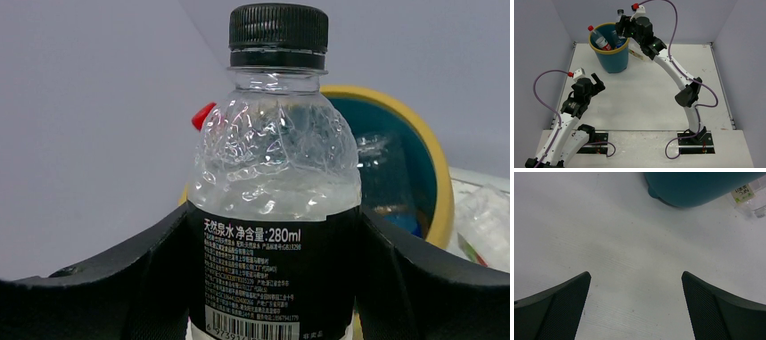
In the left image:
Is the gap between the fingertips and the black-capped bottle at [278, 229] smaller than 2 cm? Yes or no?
no
